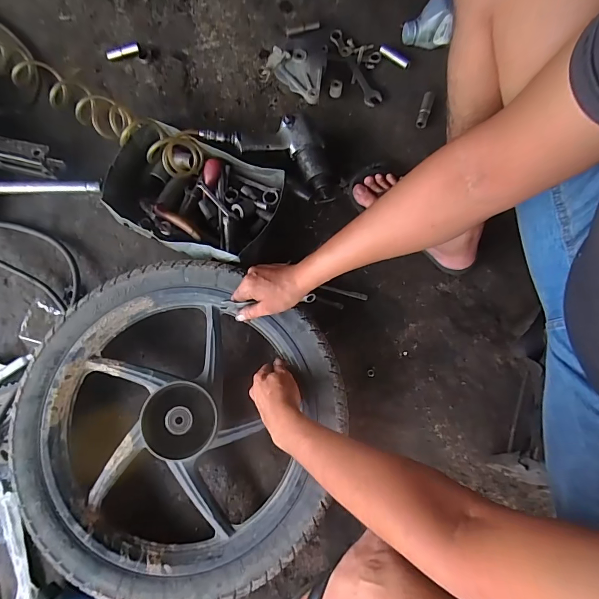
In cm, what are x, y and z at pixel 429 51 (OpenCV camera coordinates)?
(29.9, -57.2, 85.2)

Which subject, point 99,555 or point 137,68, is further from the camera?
point 137,68

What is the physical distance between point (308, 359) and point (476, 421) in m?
0.332

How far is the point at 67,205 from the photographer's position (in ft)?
2.640

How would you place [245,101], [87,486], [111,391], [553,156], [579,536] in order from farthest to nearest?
[245,101] → [111,391] → [87,486] → [553,156] → [579,536]

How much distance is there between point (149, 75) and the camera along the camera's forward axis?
0.870m

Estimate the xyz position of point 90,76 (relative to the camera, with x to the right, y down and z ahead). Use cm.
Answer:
(-48.5, -51.7, 86.0)

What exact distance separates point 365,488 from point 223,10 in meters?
1.085

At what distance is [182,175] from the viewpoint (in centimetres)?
75.2

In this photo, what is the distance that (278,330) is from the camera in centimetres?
65.1

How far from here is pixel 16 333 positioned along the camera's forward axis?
0.732 m

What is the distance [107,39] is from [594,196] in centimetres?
106.4

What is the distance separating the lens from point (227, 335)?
0.719 m

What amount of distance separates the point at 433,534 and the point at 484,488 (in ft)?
1.345

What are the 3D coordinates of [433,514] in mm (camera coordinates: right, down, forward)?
(122, 196, 336)

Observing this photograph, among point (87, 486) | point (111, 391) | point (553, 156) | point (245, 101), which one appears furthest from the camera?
point (245, 101)

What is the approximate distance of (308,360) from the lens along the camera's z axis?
64.2cm

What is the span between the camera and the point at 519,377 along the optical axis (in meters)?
0.695

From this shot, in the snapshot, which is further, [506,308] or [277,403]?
[506,308]

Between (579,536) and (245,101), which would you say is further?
(245,101)

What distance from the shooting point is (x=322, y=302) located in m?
0.725

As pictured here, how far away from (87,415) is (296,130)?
66.7cm

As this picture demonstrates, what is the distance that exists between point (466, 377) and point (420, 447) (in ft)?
0.510
